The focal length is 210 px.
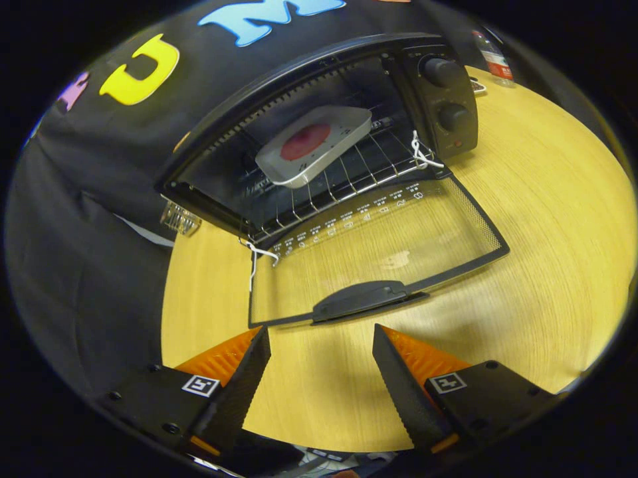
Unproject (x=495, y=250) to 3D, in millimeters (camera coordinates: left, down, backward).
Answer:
(-143, 10, -129)

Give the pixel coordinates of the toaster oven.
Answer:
(331, 126)

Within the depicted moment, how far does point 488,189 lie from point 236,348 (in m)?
0.26

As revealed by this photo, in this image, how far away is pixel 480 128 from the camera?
203 millimetres

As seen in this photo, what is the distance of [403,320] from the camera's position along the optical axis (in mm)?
161

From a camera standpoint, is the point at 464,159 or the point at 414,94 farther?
the point at 464,159

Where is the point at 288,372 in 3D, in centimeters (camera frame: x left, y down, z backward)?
(3.6, 17.4, -19.6)

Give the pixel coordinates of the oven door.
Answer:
[378, 246]

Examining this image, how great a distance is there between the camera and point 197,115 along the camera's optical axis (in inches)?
17.34

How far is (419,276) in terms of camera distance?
0.17 metres

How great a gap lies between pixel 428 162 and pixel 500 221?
9.9cm

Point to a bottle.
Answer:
[494, 60]

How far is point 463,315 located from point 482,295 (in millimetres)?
25

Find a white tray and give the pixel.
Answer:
(312, 145)

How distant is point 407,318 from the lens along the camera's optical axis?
16.0cm

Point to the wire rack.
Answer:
(351,175)

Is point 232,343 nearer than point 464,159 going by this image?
Yes

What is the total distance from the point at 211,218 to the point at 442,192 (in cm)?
26.8

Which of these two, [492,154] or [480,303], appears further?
[492,154]

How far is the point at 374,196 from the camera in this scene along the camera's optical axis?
0.800 ft

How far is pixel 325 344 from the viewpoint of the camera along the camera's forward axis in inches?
7.67

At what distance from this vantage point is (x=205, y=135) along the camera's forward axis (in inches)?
5.75
